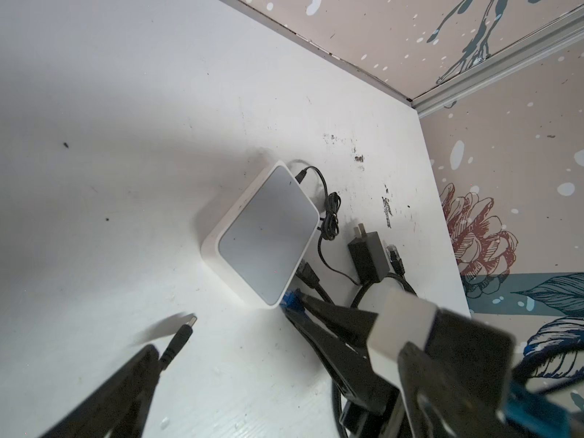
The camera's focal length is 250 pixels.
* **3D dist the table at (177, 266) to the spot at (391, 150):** 16.7 inches
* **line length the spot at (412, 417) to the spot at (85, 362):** 6.0 inches
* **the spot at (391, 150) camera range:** 18.2 inches
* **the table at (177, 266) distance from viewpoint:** 6.4 inches
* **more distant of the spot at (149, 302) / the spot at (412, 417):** the spot at (149, 302)
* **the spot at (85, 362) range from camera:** 4.8 inches
